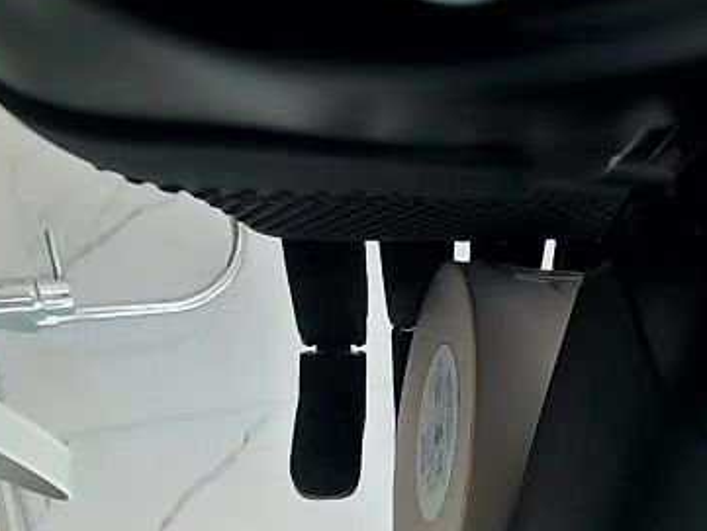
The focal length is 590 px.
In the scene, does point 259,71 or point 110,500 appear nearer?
point 259,71

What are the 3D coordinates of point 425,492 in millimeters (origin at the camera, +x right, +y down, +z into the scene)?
(13, 41, 103)

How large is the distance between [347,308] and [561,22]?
107mm

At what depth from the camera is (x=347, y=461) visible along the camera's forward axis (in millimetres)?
147

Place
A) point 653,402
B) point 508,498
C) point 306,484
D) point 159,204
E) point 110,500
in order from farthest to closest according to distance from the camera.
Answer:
point 159,204, point 110,500, point 306,484, point 508,498, point 653,402

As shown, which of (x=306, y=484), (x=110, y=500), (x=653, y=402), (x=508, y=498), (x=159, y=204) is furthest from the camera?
(x=159, y=204)

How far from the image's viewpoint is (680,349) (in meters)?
0.05

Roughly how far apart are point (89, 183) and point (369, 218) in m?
0.85

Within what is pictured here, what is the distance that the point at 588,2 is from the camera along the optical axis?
0.05 metres

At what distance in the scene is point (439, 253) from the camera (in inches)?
4.98

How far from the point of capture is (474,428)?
84 mm

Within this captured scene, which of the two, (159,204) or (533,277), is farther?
(159,204)

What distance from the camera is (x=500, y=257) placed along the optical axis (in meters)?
0.11

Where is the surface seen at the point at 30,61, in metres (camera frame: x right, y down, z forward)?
(-0.027, -0.017, 0.061)

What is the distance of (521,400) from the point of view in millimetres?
84

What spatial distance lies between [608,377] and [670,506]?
0.01m

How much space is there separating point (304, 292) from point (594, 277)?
0.299ft

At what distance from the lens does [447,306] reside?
105 mm

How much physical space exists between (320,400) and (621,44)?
119mm

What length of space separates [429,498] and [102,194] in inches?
33.42

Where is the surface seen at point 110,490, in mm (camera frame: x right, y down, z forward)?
(-277, 264, 725)

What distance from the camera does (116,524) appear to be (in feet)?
2.33

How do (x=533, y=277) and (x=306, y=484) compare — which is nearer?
(x=533, y=277)
